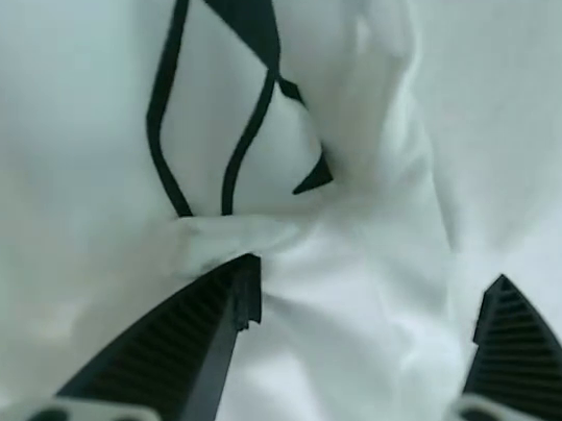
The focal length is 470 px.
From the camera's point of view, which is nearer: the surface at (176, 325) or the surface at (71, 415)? the surface at (71, 415)
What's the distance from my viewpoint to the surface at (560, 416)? 3.1 in
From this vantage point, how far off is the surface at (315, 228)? 5.3 in
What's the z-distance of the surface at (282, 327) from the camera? 5.8 in
